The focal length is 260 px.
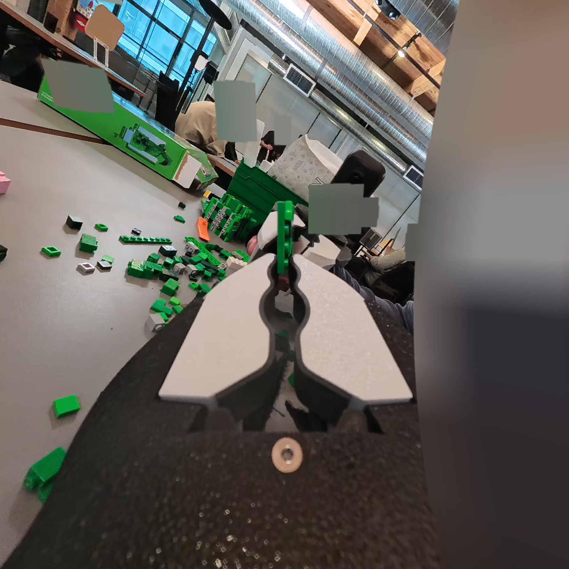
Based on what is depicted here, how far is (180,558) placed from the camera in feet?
0.130

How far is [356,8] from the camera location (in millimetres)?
3143

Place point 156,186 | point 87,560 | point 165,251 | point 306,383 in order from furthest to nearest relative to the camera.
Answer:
point 156,186 → point 165,251 → point 306,383 → point 87,560

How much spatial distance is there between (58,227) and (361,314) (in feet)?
0.858

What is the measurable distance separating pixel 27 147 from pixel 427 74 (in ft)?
16.288

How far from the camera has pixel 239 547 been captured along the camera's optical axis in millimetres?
41

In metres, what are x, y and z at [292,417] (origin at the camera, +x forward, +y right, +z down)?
(0.201, 0.006, 0.101)

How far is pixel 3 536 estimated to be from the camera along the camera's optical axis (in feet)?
0.278

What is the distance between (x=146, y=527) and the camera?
4.2cm

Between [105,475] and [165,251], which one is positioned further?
[165,251]

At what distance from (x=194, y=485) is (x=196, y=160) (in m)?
0.592

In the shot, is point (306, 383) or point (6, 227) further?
point (6, 227)

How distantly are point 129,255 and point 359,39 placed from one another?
17.298ft

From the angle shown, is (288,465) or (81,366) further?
(81,366)

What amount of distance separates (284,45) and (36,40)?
405.6 cm

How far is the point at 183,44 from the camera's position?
473.8 centimetres

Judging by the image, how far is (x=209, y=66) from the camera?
443.1 centimetres

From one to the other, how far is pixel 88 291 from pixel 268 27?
586.5cm

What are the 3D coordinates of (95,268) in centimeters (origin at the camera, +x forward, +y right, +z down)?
(20.6, -15.1, -1.3)

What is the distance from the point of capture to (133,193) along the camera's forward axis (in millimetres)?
376

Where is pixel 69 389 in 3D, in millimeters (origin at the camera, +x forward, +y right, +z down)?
(128, -105, 51)

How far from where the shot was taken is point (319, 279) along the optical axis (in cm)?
10.7

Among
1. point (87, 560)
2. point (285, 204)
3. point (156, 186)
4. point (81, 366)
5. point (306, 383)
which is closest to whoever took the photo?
point (87, 560)
